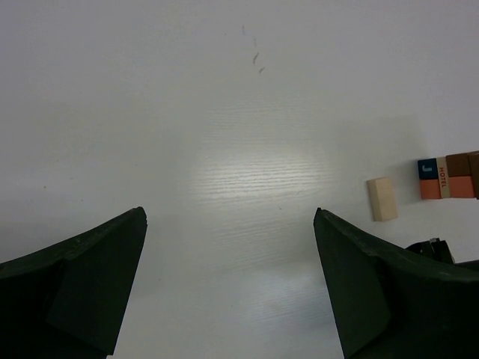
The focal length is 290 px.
Turned a quarter turn clockwise, would the orange block seen at (461, 185) sit above the pale wood block seen at (382, 188) in the picture?
=> no
Which gripper side, left or right, should face away from the orange block seen at (461, 185) for a sideways push, as the camera sees it?
=> left
